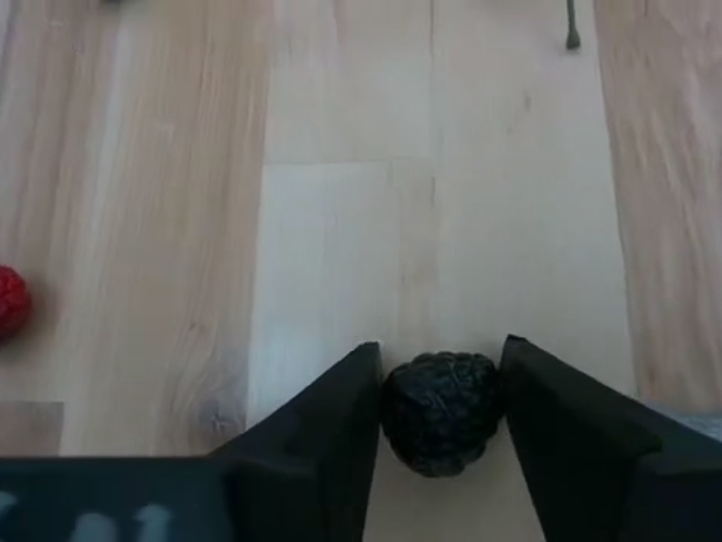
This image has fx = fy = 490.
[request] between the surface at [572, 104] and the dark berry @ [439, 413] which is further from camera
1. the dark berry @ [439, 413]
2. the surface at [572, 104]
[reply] 2
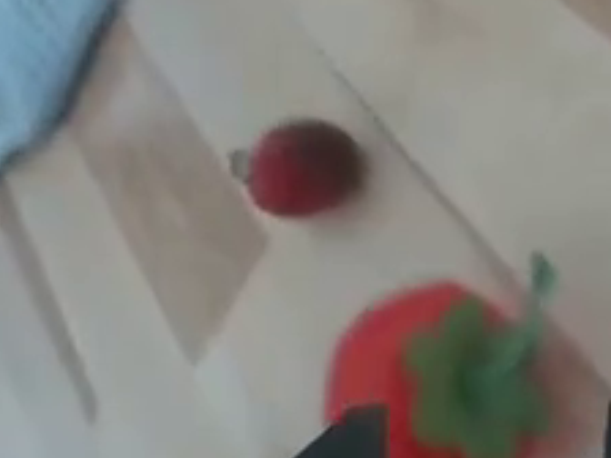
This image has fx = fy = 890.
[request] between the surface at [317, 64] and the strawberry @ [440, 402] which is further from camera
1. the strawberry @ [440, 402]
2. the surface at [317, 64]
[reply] 2
